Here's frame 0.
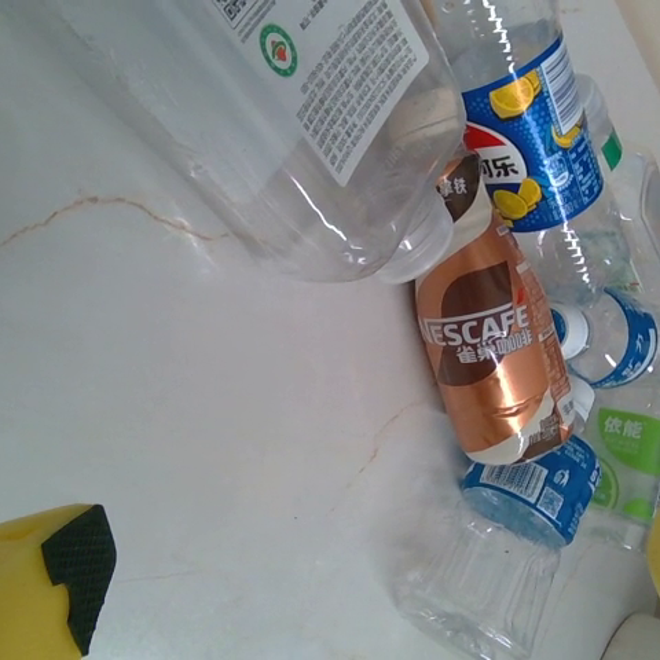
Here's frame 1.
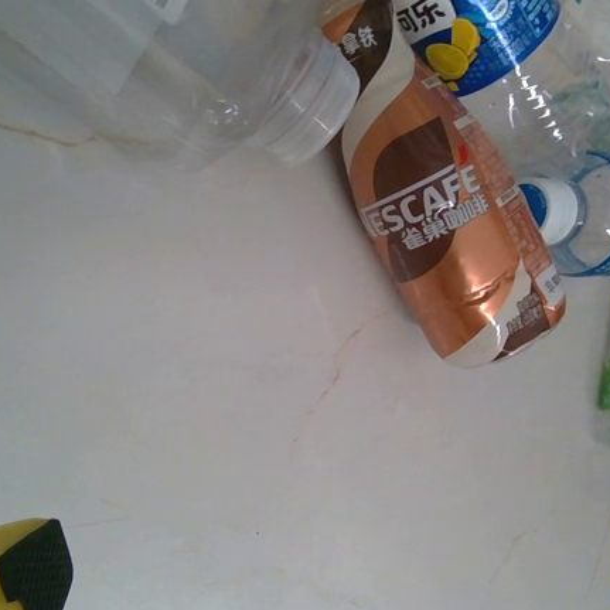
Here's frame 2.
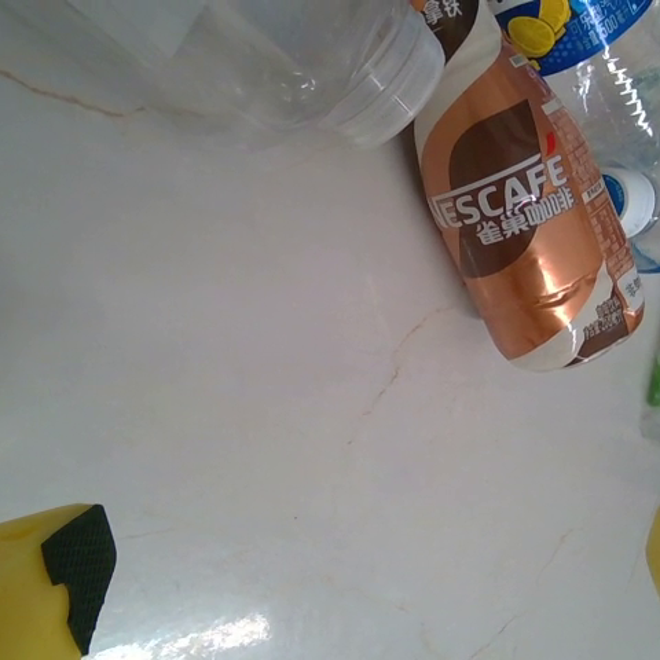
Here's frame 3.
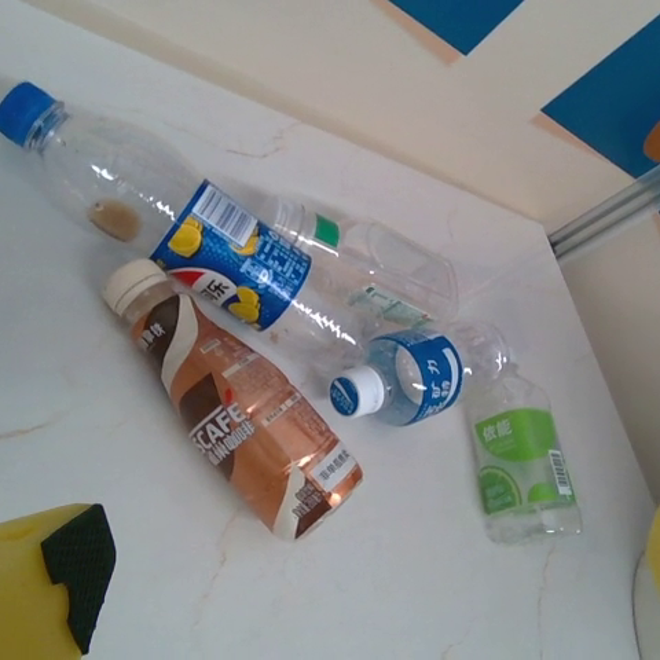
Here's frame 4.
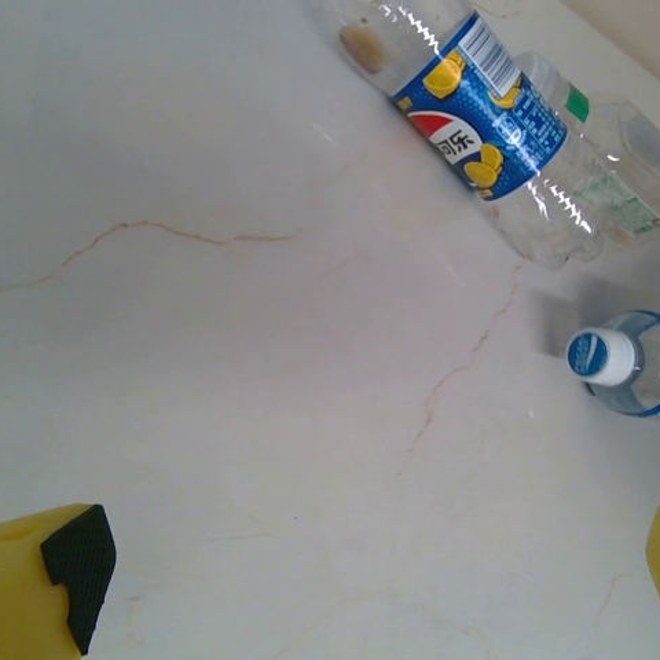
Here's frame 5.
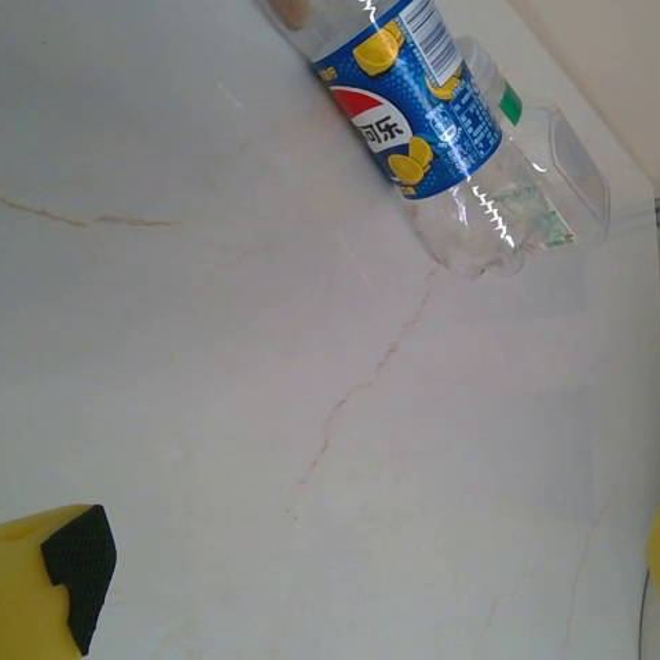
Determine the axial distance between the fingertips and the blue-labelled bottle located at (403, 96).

Roughly 18.0 cm

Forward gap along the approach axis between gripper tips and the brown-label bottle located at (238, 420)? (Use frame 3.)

Roughly 14.5 cm

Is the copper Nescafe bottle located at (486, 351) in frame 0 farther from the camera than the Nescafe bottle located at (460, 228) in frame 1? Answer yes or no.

Yes

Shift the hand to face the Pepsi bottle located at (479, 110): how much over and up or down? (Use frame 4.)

Right by 5.1 cm, up by 5.4 cm

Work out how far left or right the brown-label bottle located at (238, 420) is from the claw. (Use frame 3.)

Left by 6.5 cm

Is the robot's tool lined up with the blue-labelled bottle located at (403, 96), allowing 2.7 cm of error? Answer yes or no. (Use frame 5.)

No

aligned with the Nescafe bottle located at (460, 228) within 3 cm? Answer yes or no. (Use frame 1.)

No

